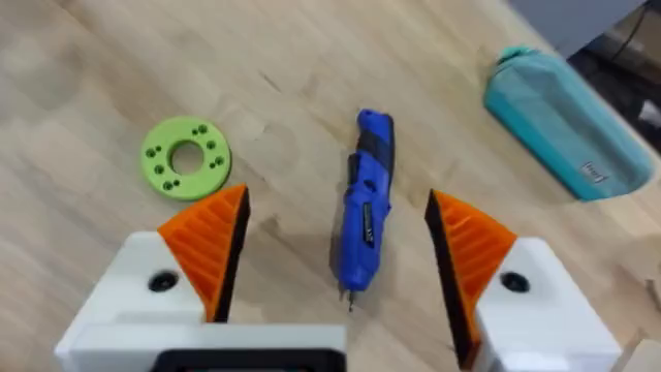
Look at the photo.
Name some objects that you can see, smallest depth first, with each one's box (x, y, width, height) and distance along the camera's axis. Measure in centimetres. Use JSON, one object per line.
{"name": "green plastic ring", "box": [140, 117, 91, 83], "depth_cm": 37.4}
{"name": "blue electric screwdriver", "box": [339, 110, 56, 201], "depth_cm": 38.3}
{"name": "teal pencil case", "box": [484, 48, 169, 152], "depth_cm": 40.4}

